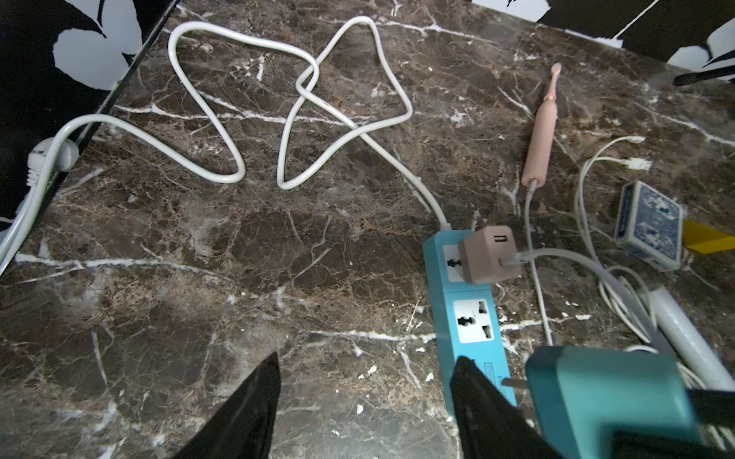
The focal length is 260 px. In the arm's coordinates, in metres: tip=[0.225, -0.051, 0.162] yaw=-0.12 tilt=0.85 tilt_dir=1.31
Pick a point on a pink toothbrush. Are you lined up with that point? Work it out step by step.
Pink toothbrush: pixel (542, 137)
Spot straight below the gripper: (334, 345)
Gap right in the picture ≈ 0.259 m
Gap up in the picture ≈ 0.230 m
Picture right, in the arm's axes = (cos(yaw), sin(yaw)) = (cos(-0.12), sin(-0.12)) = (0.993, -0.120)
Picture up, in the arm's axes = (-sin(yaw), cos(yaw)) = (0.120, 0.993)
Move = gap right · picture right + gap up · picture up = 0.259 · (0.993, -0.120) + 0.230 · (0.120, 0.993) = (0.285, 0.197) m
Target = tip + move = (0.225, -0.051) + (0.285, 0.197) = (0.510, 0.146) m
Distance to move = √(0.285² + 0.197²) = 0.346 m
Lined up (within 0.02 m)? 0.346 ≥ 0.02, so no
